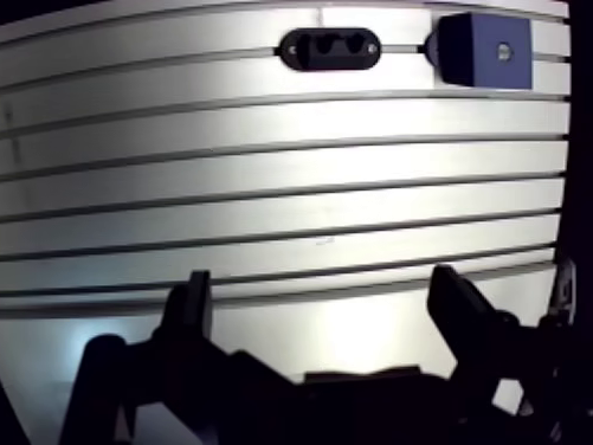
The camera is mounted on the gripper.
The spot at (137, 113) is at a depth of 17.4 inches.
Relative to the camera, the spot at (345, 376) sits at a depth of 22.5 inches.
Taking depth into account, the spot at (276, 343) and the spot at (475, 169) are 12.5 inches apart.
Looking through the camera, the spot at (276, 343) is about 21.3 inches away.
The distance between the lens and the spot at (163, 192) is 18.5 inches.
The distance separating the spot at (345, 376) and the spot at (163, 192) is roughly 13.0 inches.
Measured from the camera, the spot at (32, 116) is 16.5 inches away.
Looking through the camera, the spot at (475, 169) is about 20.1 inches away.
